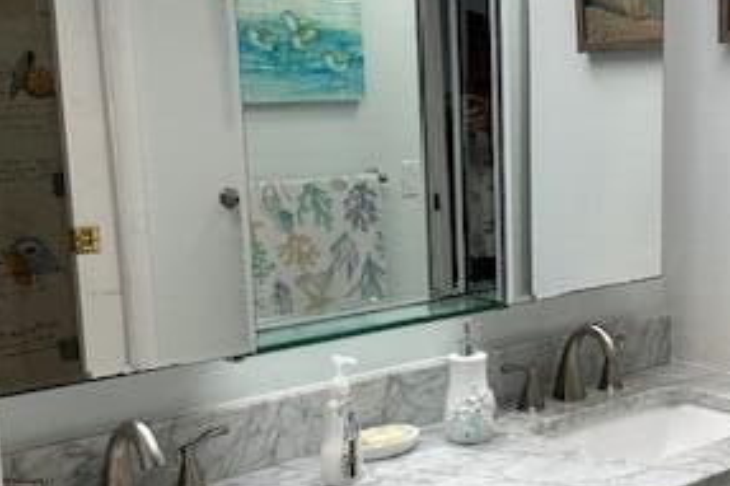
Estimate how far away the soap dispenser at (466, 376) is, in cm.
206.6
